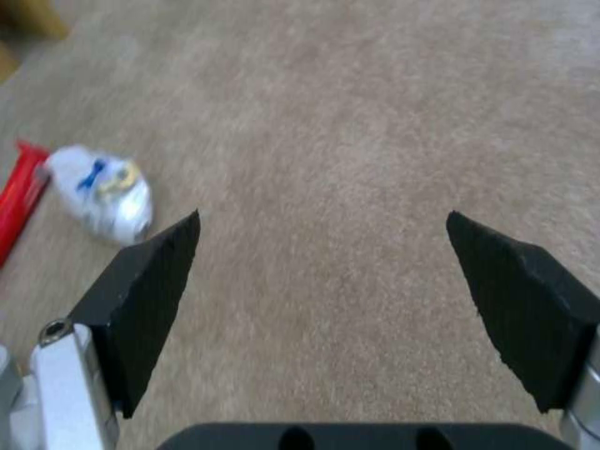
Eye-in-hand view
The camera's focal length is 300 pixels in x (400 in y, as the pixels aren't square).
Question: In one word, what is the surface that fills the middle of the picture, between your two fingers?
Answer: Carpet

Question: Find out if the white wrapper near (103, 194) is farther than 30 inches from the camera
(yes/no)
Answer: No.

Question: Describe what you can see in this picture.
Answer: Your open gripper with two black fingers is above a beige carpeted floor, with a shiny white packet and a red object lying on the left.

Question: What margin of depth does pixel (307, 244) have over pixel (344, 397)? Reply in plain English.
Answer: By about 3.0 inches.

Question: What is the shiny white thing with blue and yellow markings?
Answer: A crinkled wrapper or packet

